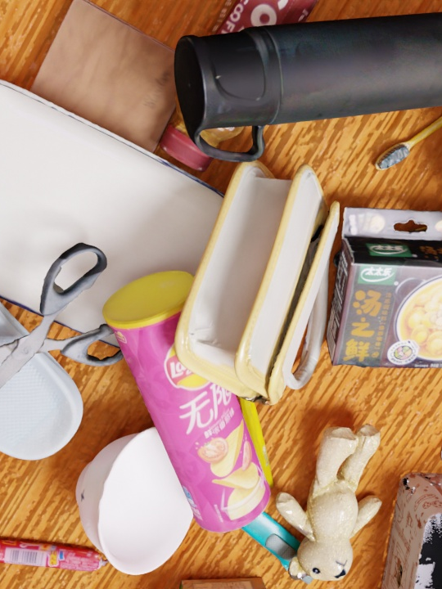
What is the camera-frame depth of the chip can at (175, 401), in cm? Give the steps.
Opposite edges: (139, 277), (243, 525)
Real size across the view ≈ 21.1 cm
Size in pixels = √((243 − 139)² + (525 − 277)²) = 269 px
Focal length ≈ 750 px
Depth = focal length × real size / size in pixels = 750 × 21.1 / 269 = 58.8 cm
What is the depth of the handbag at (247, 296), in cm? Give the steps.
Opposite edges: (306, 165), (230, 392)
Real size across the view ≈ 18.3 cm
Size in pixels = √((306 − 230)² + (392 − 165)²) = 239 px
Depth = focal length × real size / size in pixels = 750 × 18.3 / 239 = 57.4 cm
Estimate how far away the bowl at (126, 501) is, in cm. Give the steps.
Opposite edges: (105, 446), (159, 567)
Real size across the view ≈ 11.0 cm
Size in pixels = √((159 − 105)² + (567 − 446)²) = 133 px
Depth = focal length × real size / size in pixels = 750 × 11.0 / 133 = 62.0 cm
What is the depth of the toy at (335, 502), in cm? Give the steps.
Opposite edges: (328, 427), (328, 580)
Real size across the view ≈ 13.5 cm
Size in pixels = 580 − 427 = 153 px
Depth = focal length × real size / size in pixels = 750 × 13.5 / 153 = 66.2 cm
